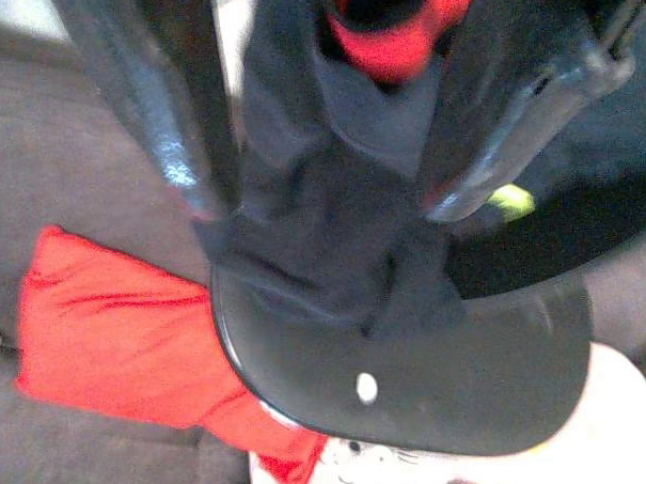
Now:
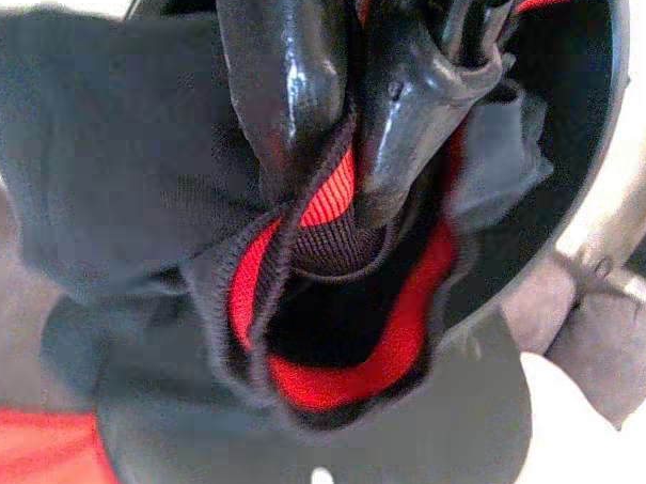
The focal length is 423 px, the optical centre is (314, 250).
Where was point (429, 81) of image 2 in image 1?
moved
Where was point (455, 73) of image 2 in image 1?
moved
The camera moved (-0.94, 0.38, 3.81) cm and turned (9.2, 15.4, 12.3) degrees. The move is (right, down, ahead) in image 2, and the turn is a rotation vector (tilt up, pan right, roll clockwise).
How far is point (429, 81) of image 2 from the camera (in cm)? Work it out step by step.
Same point in image 1: it moved, so can't triangulate
Depth by eye ≈ 5.6 cm
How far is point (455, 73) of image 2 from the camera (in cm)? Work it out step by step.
Same point in image 1: it moved, so can't triangulate
Depth by eye ≈ 5.7 cm
